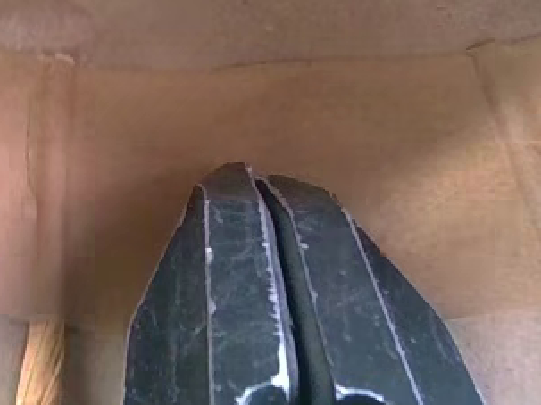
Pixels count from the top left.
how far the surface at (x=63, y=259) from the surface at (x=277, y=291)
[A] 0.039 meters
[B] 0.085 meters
[A] 0.039 meters
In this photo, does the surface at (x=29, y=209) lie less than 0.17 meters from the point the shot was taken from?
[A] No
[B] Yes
[B] Yes
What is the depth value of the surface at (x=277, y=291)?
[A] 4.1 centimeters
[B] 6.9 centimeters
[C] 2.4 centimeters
[B] 6.9 centimeters
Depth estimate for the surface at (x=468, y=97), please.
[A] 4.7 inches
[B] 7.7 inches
[A] 4.7 inches
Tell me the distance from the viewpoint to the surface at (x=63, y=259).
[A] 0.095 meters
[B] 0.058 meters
[A] 0.095 meters
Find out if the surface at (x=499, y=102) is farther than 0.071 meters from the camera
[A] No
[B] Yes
[B] Yes
